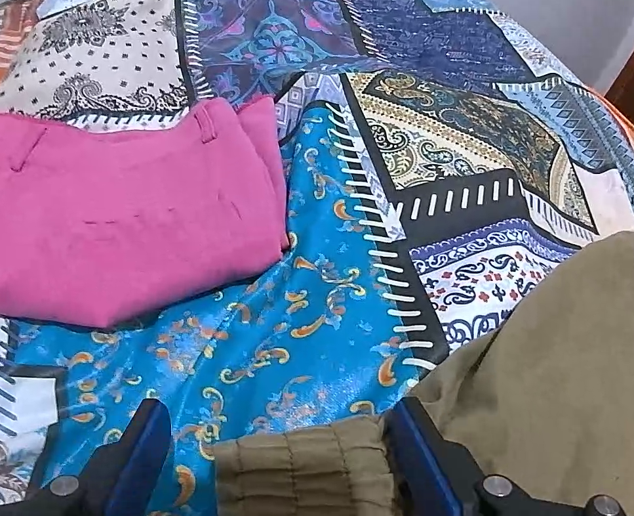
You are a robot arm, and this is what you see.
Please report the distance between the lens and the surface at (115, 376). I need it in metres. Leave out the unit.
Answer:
0.180
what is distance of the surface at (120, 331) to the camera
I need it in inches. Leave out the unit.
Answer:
7.9
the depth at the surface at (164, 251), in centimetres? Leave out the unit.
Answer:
20.8
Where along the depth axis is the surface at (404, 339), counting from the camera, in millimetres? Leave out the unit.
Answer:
155
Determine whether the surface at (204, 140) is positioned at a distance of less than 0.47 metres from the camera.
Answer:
yes
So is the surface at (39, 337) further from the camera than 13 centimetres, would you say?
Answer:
yes
